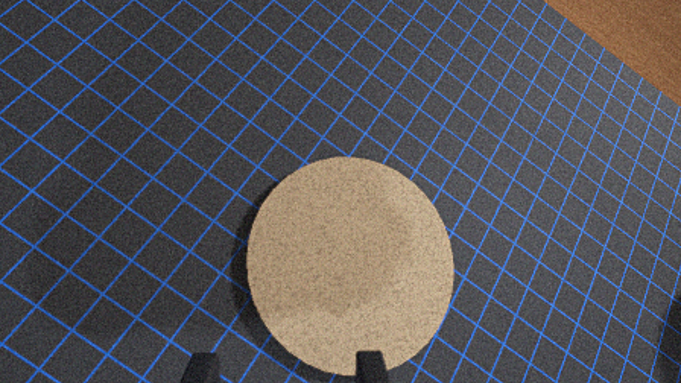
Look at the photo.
The camera depth at the coaster seen at [350, 265] is 14.9 cm.
Point [403, 236] has a depth from the camera of 15.9 cm.
From the lens, point [514, 231] is about 18.0 cm away.
From the lens, point [579, 101] is about 21.5 cm away.
